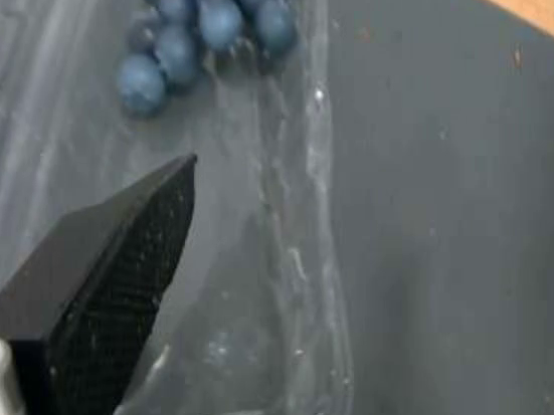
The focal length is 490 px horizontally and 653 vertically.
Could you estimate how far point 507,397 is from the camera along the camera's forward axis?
176 millimetres

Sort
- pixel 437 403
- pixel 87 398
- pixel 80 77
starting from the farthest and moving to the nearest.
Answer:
pixel 80 77
pixel 437 403
pixel 87 398

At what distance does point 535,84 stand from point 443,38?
0.180ft

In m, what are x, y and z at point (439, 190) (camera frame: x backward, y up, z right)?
(-0.215, 0.005, 0.074)

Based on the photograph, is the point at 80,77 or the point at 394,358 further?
the point at 80,77

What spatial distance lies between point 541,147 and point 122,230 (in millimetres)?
214

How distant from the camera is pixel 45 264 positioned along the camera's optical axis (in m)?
0.089

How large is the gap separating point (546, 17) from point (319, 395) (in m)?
0.235

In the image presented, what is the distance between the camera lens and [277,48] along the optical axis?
8.63 inches

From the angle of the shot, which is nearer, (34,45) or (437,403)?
(437,403)

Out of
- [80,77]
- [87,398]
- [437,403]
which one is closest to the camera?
[87,398]

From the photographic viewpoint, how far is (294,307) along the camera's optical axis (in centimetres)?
18.7

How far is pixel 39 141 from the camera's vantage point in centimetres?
21.1

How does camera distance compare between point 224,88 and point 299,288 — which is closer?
point 299,288

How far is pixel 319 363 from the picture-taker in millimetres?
178

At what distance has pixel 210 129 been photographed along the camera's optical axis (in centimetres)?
22.0

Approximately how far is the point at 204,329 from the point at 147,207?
8.6 centimetres

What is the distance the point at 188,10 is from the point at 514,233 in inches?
6.53

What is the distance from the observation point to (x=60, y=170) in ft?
0.675

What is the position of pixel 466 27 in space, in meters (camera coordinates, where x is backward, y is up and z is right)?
(-0.267, 0.078, 0.110)

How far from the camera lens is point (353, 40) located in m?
0.254

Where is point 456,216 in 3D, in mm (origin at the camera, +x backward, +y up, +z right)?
(-209, -4, 80)

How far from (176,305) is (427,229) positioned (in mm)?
104
